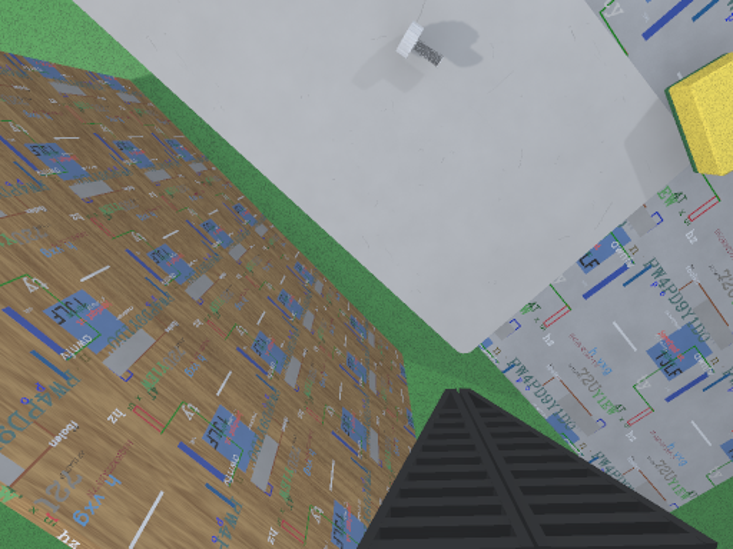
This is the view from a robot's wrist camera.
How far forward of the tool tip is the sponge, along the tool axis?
278 mm
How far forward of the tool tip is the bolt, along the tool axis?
295 mm
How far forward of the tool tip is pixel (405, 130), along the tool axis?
316 mm
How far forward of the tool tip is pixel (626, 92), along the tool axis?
315 mm
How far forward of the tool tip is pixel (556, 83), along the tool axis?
315 mm
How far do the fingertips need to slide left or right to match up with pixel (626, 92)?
222 mm to the right
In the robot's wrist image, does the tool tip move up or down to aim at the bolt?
up
